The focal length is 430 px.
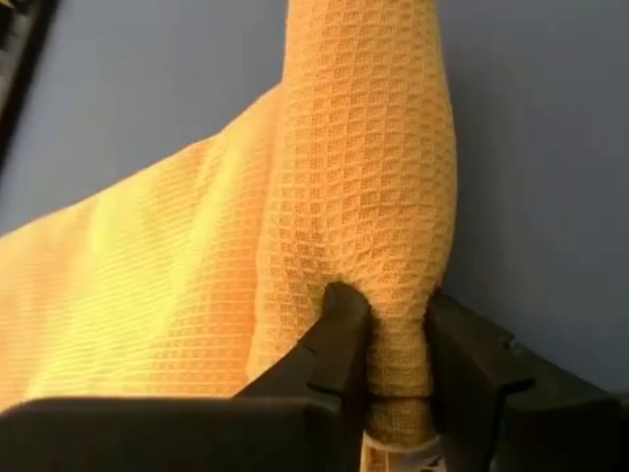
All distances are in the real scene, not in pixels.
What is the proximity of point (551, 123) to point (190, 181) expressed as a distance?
13.5 centimetres

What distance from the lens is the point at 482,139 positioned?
118 mm

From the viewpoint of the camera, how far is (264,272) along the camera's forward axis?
0.358 feet

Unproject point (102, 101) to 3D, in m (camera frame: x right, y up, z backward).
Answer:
(-0.132, 0.084, -0.277)

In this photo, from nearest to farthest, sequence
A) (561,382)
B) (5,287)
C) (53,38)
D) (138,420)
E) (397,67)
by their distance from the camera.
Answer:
(138,420)
(561,382)
(397,67)
(5,287)
(53,38)

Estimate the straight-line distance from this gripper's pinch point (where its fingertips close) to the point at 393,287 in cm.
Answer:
2.0

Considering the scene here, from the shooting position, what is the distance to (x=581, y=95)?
0.342 ft

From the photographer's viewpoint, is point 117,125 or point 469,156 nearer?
point 469,156

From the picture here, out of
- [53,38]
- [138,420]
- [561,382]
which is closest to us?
[138,420]

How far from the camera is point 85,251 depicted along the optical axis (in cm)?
21.5

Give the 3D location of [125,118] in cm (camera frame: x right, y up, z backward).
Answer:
(-10.8, 6.7, -25.3)

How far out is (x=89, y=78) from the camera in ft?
0.986

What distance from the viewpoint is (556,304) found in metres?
0.096

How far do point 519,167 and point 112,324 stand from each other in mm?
172

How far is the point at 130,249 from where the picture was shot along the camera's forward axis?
19.4cm

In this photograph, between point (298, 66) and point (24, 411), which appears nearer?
point (24, 411)

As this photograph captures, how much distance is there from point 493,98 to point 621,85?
0.032 meters

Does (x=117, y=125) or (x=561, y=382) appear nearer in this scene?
(x=561, y=382)

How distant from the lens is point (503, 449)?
0.182 ft

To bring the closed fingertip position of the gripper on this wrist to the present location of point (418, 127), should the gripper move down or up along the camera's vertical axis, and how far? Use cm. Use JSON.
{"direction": "up", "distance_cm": 4.6}

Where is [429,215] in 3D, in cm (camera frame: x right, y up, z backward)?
(2.6, 0.5, -9.6)

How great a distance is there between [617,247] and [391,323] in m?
0.056

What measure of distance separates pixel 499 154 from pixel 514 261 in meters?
0.031

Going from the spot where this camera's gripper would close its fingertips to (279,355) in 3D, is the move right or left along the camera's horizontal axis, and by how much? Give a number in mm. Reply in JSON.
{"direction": "left", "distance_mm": 28}

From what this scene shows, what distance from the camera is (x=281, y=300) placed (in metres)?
0.105

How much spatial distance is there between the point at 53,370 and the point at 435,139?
19.9 cm

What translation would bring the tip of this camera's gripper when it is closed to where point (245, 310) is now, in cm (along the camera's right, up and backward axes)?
(-4.1, -0.3, -2.9)
